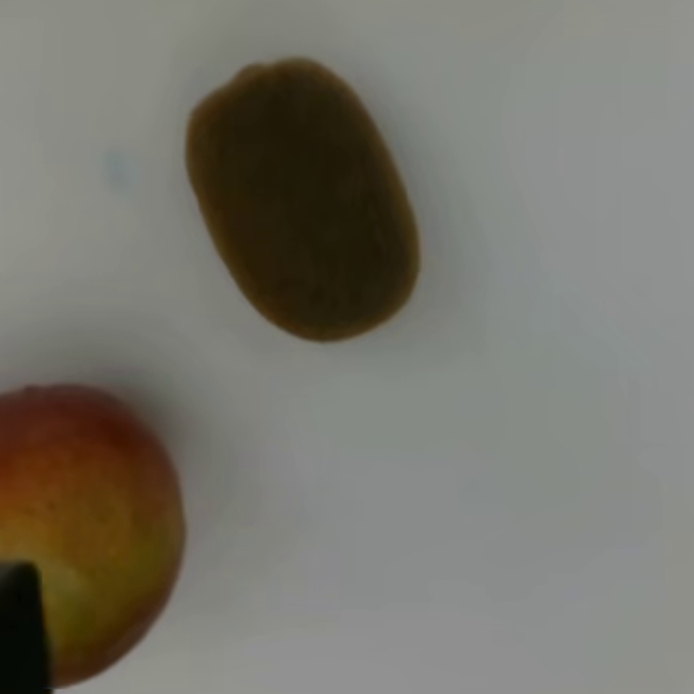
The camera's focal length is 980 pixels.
1. wrist cam says up or down from the tool axis for the kiwi?
A. up
B. down
A
2. Distance the end effector must still advance to draw even with the kiwi?
A. 0.16 meters
B. 0.32 meters
A
3. Relative to where the hand is now, is the kiwi left or right?
A. right
B. left
B
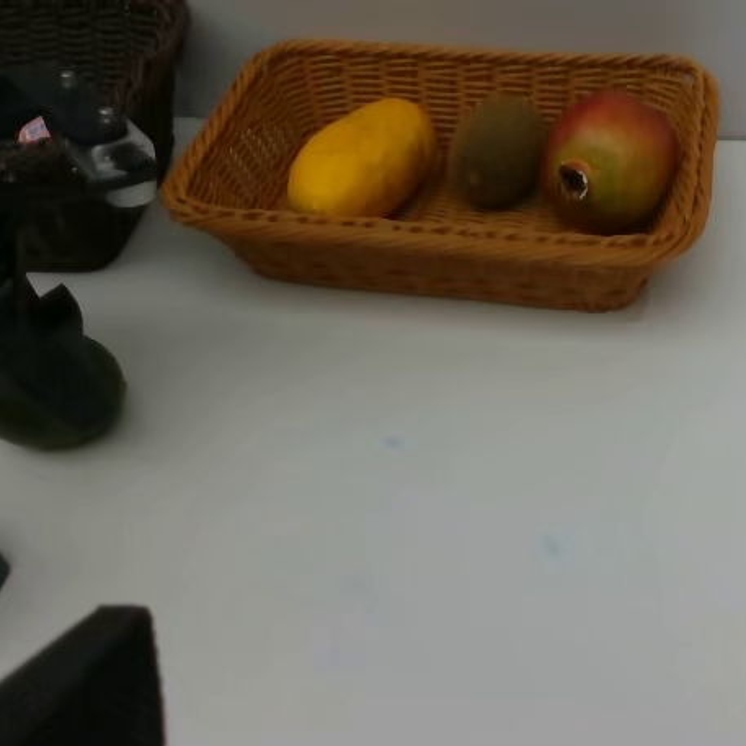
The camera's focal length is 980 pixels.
4. Distance the end effector must still advance to draw even with the avocado at pixel column 43, row 394?
A. 0.17 meters
B. 0.34 meters
B
5. Relative to where the hand is now, is the avocado at pixel column 43, row 394 left or right?
A. left
B. right
A
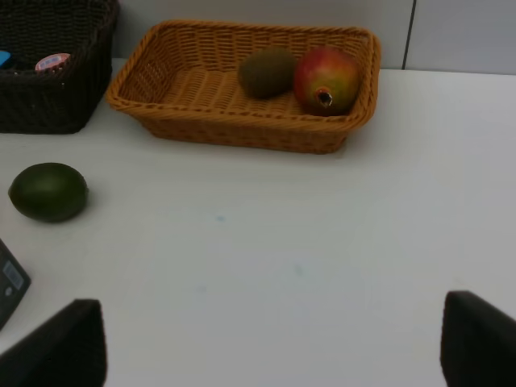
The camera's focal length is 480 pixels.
6. Distance the end effector must still advance to draw even with the orange-tan basket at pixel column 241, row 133?
A. 0.43 meters
B. 0.85 meters
A
7. Relative to where the hand is now, is the orange-tan basket left or right?
A. left
B. right
A
